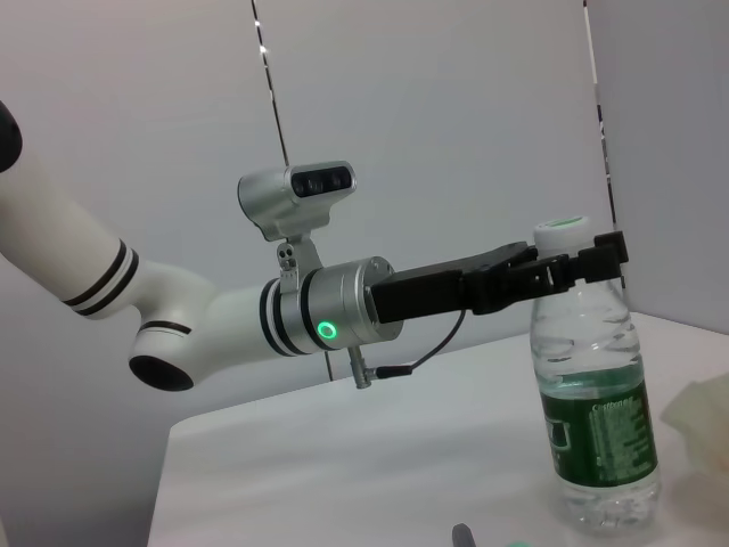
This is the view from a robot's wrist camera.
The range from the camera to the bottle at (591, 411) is 39 centimetres.
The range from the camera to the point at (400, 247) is 86 centimetres.
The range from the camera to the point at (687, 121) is 73 centimetres.
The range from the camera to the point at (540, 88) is 86 centimetres.
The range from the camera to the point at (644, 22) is 76 centimetres.
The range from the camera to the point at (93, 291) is 50 centimetres.
